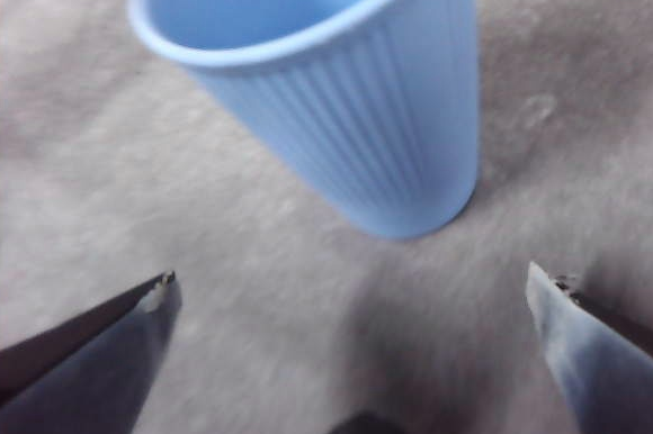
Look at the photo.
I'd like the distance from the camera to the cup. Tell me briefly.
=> About 3.5 inches from the camera.
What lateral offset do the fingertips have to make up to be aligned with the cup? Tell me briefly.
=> Roughly 0.2 inches left.
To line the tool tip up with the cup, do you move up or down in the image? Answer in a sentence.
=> Shift up.
